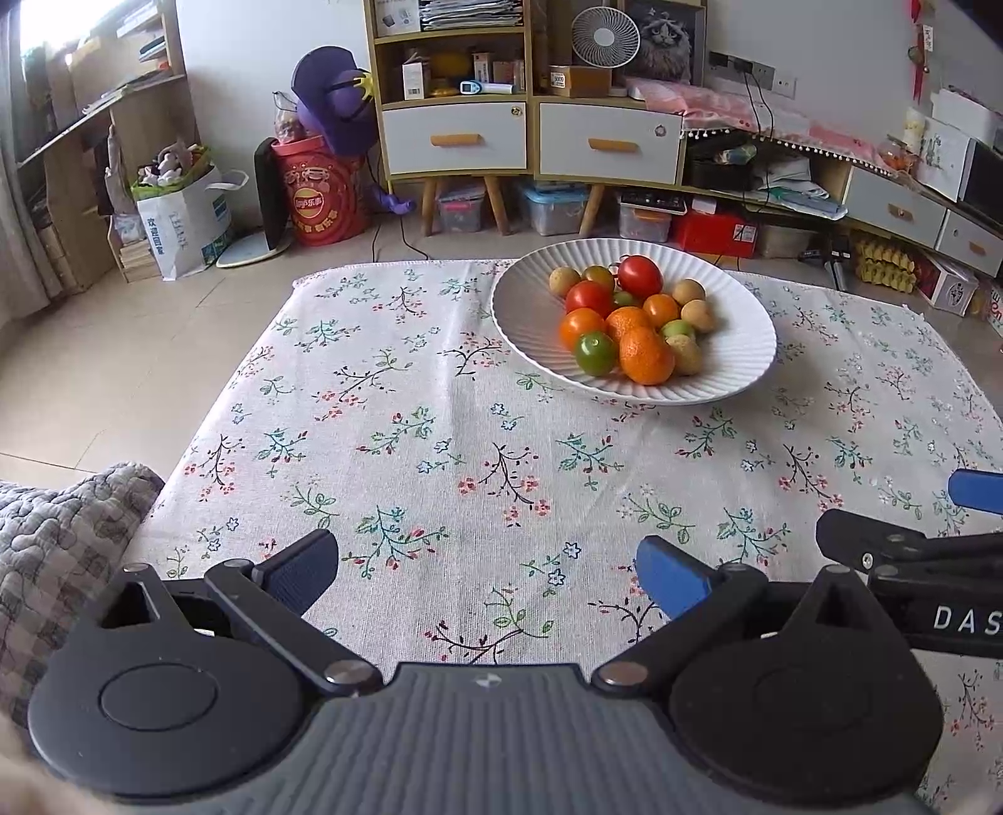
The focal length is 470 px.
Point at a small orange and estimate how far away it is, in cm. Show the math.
Position in the image: (645, 355)
Endpoints: (623, 336), (667, 380)
Size in the image = sqrt((667 - 623)^2 + (380 - 336)^2) = 62 px
Actual size ≈ 3.6 cm
Distance = focal length * actual size / size in the image = 470 * 3.6 / 62 = 27.3 cm
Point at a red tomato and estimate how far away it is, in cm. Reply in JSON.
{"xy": [639, 276], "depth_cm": 33.0}
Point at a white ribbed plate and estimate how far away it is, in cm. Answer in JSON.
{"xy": [740, 352], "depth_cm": 28.2}
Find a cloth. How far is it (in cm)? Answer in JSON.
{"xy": [489, 499], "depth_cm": 25.4}
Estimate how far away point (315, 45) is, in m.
0.952
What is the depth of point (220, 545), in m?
0.236
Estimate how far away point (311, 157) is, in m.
1.046
